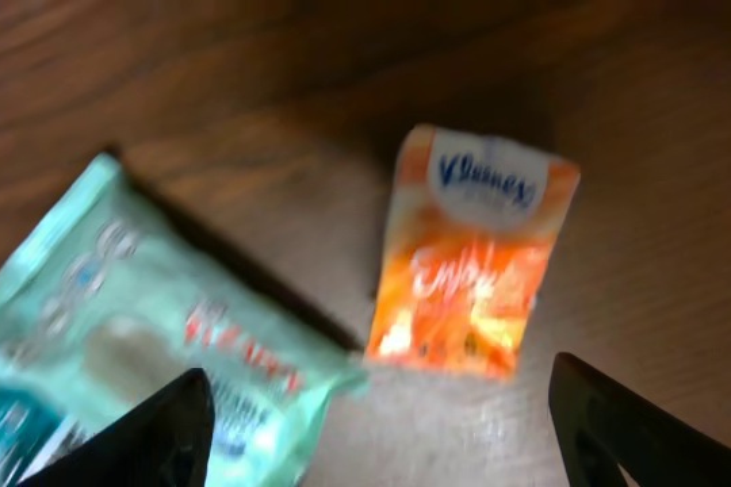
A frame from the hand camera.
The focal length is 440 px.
Query: What lateral correction lines the TCP up with the teal wipes pack at <108, 310>, in metres? Format: JSON Positive means right.
Result: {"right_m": -0.084}
Query: What lateral correction lines the TCP up with the small orange Kleenex pack at <485, 188>, in metres? Format: JSON Positive means right.
Result: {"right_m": 0.033}
Query: Along the approach vector, what's the offset from the TCP to the teal wipes pack at <108, 310>, in metres? Format: JSON
Result: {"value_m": 0.045}
Query: What's the forward offset of the small orange Kleenex pack at <485, 188> from the fingertips along the tool axis, in metres? Format: JSON
Result: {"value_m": 0.049}
Query: In the gripper's own coordinates, how far up or down is the small orange Kleenex pack at <485, 188> from its approach axis, in metres? Format: JSON Count up as positive.
Result: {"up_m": 0.033}
